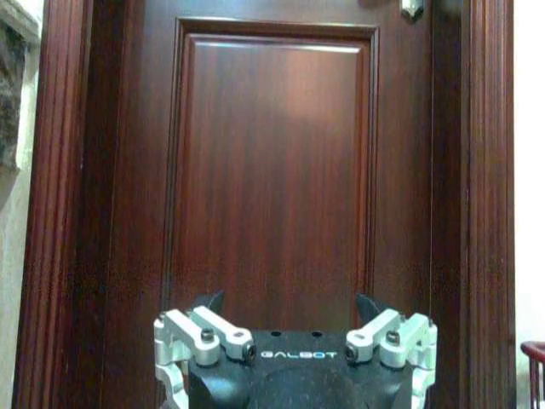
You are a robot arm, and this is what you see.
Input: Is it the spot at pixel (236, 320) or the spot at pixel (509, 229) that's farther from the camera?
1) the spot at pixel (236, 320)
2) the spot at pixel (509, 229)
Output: 1
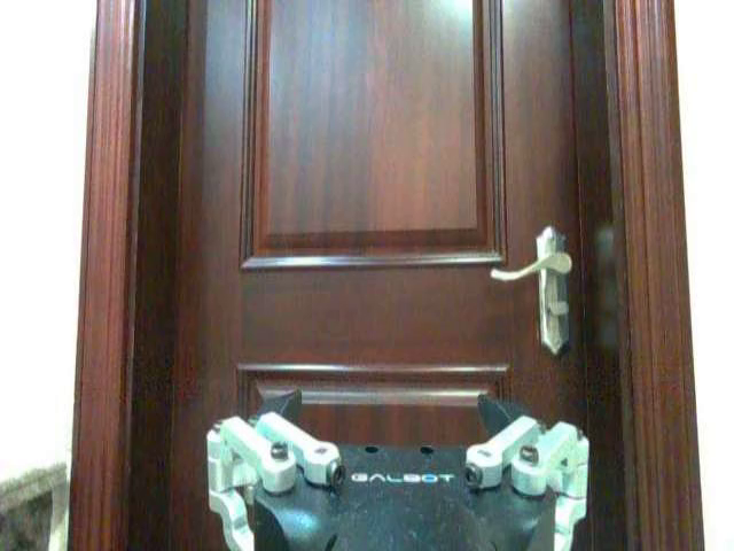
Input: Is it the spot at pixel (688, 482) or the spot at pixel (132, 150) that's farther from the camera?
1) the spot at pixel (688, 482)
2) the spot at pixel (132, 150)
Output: 2
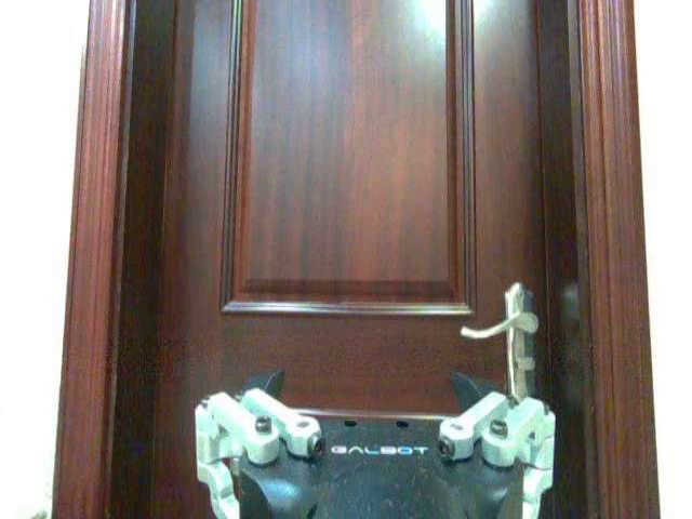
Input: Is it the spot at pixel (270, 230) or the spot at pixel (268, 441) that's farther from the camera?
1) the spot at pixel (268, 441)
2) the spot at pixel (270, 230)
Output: 2
